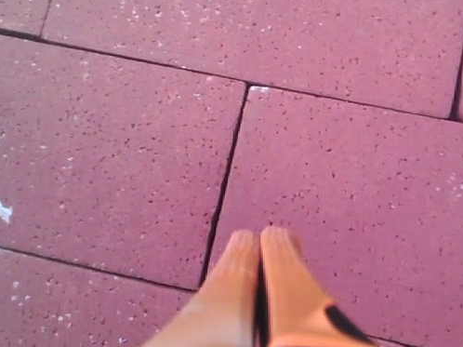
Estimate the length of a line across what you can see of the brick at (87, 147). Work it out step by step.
True span ≈ 11.8 cm
Opposite edges: (63, 259), (107, 57)
Span in pixels = √((107 − 63)² + (259 − 57)²) = 207 px
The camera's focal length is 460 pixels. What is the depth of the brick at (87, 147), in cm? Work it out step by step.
Depth = focal length × true span / span in pixels = 460 × 11.8 / 207 = 26.2 cm
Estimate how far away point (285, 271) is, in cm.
9.2
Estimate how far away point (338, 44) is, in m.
0.259
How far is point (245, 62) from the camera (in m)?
0.263
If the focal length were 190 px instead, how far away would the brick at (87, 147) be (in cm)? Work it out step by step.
Depth = focal length × true span / span in pixels = 190 × 11.8 / 207 = 10.8 cm
